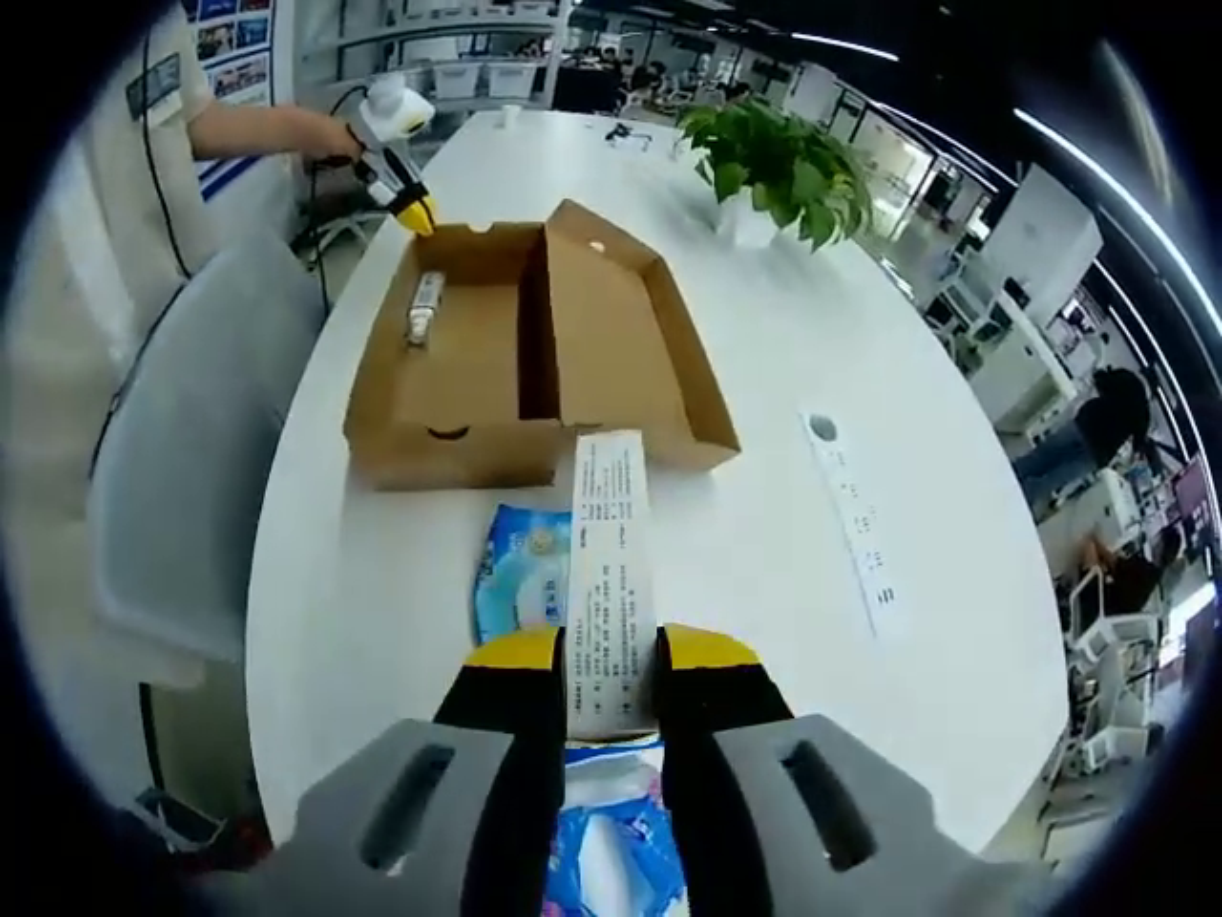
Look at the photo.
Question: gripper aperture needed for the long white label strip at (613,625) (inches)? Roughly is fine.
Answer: 1 in.

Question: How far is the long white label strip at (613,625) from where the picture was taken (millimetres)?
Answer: 108 mm.

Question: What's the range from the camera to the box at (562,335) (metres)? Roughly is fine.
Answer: 0.31 m.

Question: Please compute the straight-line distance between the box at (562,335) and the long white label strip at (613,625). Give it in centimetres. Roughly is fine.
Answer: 25 cm.

